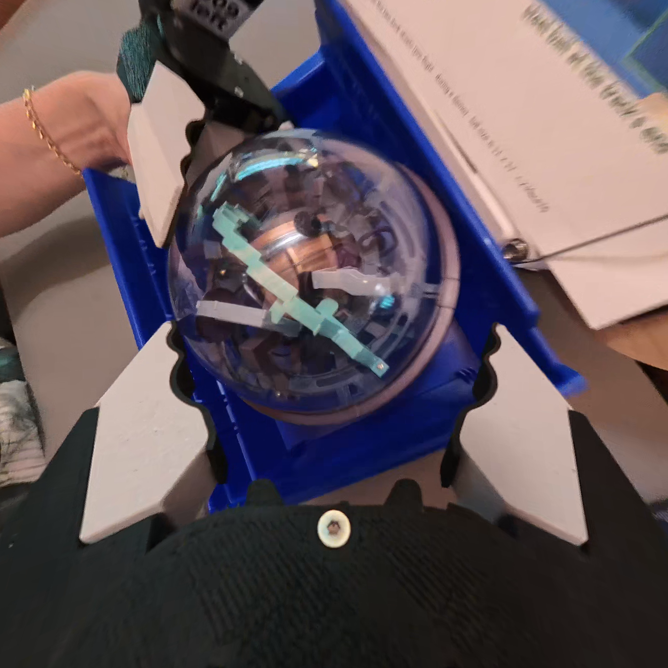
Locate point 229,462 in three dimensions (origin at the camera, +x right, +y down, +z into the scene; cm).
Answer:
(-7.5, 9.2, 20.0)

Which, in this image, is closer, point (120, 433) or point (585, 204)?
point (120, 433)

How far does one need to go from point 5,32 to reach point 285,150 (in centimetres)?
72.6

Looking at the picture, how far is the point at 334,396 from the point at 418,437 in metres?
0.062

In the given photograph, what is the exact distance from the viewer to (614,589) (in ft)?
0.151

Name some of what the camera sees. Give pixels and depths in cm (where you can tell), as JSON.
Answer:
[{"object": "gold bracelet", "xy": [45, 135]}, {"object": "blue bin", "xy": [487, 260], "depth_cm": 13.5}, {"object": "maze ball", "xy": [314, 271], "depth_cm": 10.4}]

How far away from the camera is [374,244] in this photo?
106mm

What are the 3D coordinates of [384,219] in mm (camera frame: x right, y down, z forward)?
(20, -45, 108)

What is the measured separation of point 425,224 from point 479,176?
48mm

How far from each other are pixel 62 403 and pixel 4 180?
25.0 centimetres

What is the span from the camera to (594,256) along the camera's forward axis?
0.103 m

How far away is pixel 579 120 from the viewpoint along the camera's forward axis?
0.097m

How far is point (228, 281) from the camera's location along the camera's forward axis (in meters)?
0.108

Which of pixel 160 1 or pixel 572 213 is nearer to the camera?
pixel 572 213

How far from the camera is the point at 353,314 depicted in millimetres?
101

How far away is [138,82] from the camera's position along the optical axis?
128 millimetres

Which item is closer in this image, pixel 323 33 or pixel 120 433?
pixel 120 433

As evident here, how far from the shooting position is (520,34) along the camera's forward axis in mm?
104
